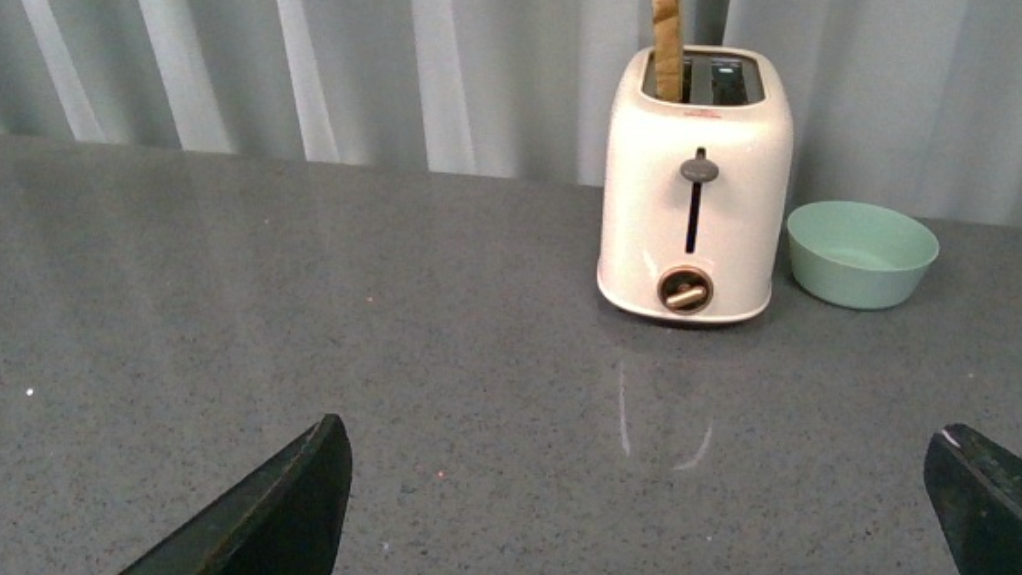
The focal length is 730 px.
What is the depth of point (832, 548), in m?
0.380
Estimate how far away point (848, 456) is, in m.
0.438
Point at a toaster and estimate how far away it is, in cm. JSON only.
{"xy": [699, 164], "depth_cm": 45.7}
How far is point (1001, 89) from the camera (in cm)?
65.6
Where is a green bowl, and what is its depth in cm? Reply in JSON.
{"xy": [855, 269], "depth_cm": 55.1}
